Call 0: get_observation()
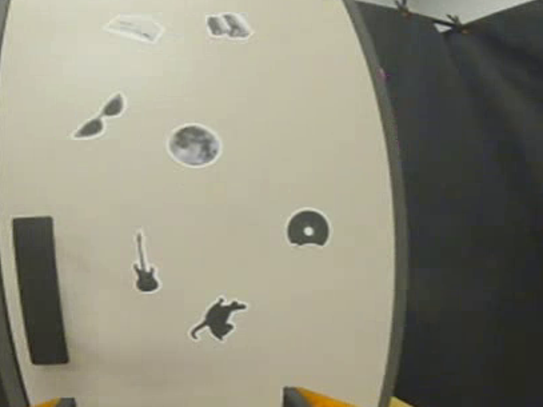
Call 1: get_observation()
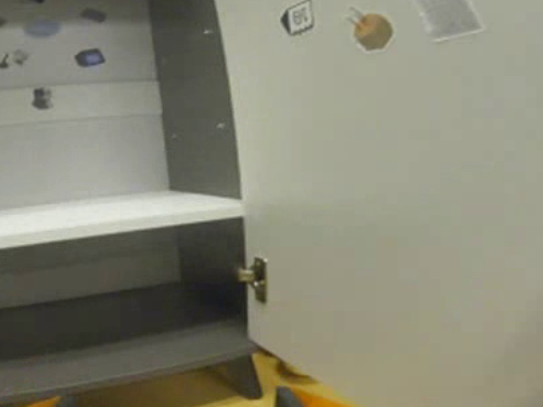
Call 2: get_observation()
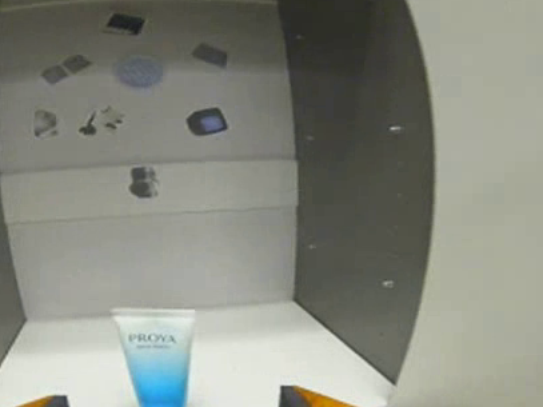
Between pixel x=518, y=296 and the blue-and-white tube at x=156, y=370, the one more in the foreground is pixel x=518, y=296.
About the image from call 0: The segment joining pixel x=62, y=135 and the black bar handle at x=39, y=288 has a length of 146 mm.
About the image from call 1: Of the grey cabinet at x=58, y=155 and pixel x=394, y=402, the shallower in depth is pixel x=394, y=402.
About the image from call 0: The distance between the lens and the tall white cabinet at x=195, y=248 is 360 mm.
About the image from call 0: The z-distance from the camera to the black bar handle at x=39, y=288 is 291 mm.
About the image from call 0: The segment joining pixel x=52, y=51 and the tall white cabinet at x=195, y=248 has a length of 241 mm.
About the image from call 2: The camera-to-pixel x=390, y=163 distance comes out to 366 mm.
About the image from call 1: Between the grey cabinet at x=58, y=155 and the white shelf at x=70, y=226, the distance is 289 mm.
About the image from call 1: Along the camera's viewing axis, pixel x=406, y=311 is 333 mm out.
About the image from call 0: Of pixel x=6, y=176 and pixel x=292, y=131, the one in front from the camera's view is pixel x=6, y=176.
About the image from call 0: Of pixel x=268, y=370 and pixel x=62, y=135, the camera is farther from pixel x=268, y=370.
